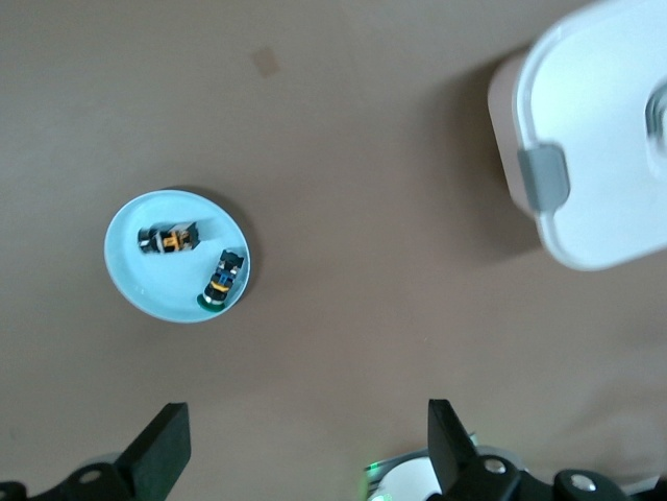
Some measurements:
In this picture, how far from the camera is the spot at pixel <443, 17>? About 18 inches from the camera.
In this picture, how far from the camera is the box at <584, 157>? About 14 inches from the camera.
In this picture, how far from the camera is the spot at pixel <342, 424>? About 26 inches from the camera.
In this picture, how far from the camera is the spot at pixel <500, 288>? About 23 inches from the camera.
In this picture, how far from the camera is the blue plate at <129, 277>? About 21 inches from the camera.
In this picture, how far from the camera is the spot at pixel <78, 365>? About 24 inches from the camera.
